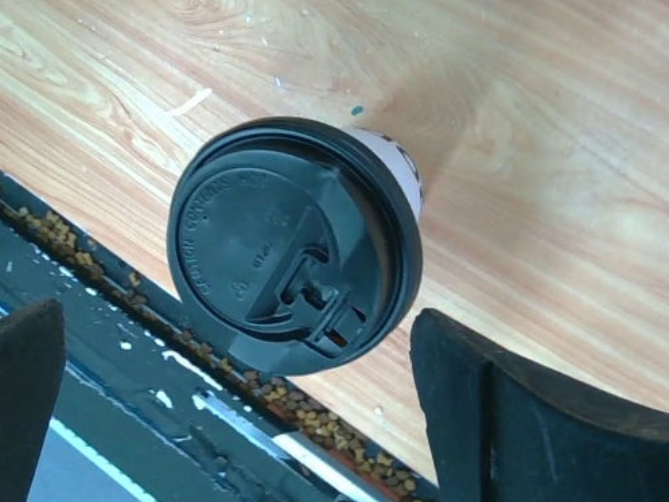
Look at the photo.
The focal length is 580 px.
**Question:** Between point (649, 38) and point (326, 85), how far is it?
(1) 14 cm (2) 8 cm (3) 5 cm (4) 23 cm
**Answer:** 1

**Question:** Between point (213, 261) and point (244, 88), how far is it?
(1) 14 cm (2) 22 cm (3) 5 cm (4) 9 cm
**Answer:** 1

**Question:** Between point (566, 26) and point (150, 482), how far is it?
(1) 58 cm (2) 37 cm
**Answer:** 2

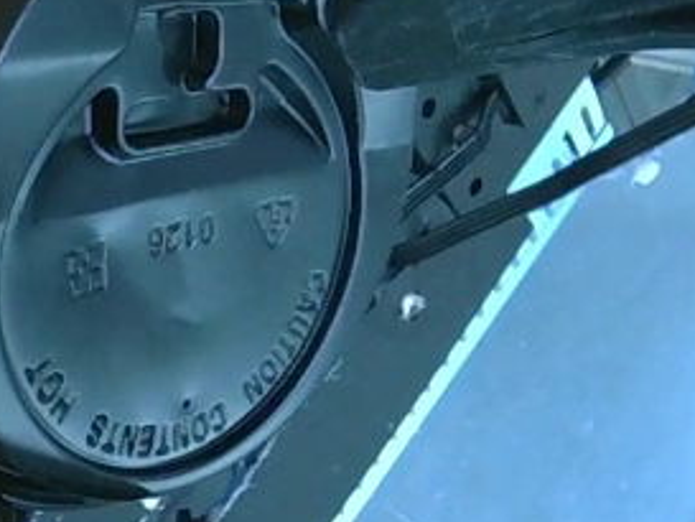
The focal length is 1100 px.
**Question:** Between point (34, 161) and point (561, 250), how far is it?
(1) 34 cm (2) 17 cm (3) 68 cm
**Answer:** 1

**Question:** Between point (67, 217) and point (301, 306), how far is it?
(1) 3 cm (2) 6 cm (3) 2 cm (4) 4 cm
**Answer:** 4

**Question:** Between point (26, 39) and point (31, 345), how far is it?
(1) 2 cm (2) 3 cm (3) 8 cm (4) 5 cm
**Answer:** 2

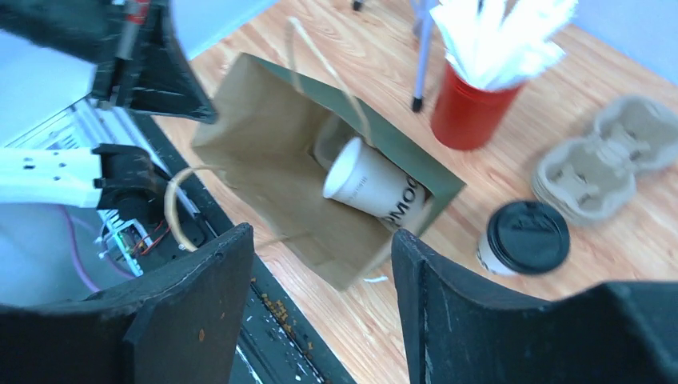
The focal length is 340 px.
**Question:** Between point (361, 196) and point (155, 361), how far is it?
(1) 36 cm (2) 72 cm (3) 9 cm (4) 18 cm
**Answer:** 1

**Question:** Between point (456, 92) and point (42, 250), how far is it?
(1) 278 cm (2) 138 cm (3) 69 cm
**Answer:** 3

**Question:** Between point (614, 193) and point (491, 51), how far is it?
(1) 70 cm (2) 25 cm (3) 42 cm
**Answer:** 2

